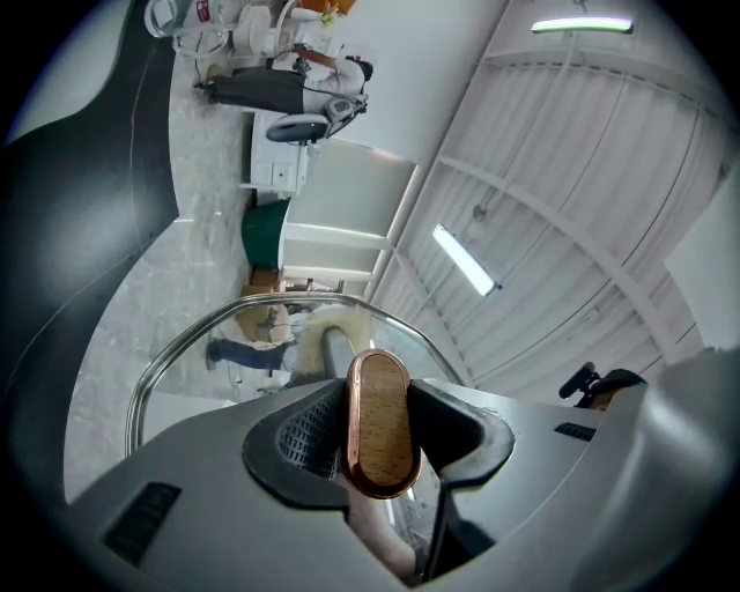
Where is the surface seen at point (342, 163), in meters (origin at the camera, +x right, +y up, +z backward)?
(-0.513, 2.027, -2.328)

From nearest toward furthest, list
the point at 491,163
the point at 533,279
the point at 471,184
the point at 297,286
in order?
1. the point at 533,279
2. the point at 491,163
3. the point at 471,184
4. the point at 297,286

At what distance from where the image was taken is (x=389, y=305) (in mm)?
4154

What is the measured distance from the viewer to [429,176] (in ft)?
8.260

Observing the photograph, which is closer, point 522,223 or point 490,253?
point 522,223

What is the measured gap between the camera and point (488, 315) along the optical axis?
1822 millimetres

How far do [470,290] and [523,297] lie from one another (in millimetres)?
694

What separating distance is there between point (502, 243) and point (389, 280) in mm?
2636

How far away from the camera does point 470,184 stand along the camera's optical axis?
202.7cm

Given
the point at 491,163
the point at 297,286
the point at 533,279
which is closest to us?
the point at 533,279

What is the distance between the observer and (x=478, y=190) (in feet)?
6.280

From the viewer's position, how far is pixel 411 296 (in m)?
3.329

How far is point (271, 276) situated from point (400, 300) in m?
2.515

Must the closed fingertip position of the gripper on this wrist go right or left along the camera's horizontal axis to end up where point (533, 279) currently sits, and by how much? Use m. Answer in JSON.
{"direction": "right", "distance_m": 1.500}

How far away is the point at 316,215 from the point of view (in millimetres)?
2874

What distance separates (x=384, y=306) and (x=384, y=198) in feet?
8.236

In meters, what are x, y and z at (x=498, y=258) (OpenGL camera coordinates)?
(1.371, 0.401, -1.709)

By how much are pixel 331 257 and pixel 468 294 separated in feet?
8.903

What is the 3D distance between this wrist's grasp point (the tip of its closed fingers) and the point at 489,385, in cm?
228.2

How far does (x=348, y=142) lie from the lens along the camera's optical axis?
2105 mm

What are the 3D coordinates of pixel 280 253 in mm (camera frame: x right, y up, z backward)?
(-1523, 646, -2561)

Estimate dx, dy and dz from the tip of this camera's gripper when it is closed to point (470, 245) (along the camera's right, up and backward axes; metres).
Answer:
(1.214, 0.686, -1.974)

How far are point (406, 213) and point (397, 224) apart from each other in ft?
0.965

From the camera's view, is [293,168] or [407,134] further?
[407,134]

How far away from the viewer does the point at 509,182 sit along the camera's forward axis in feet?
4.387

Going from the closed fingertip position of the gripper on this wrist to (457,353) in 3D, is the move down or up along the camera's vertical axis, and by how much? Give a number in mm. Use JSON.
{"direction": "down", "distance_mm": 742}

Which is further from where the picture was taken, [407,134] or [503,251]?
[407,134]
